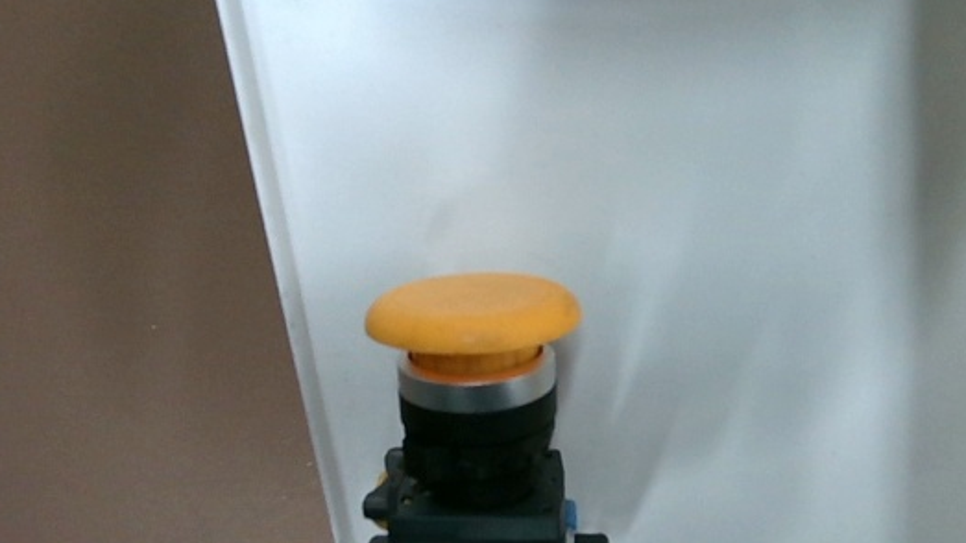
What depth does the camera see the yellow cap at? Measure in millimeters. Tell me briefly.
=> Depth: 139 mm.
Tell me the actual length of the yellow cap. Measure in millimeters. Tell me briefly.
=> around 43 mm
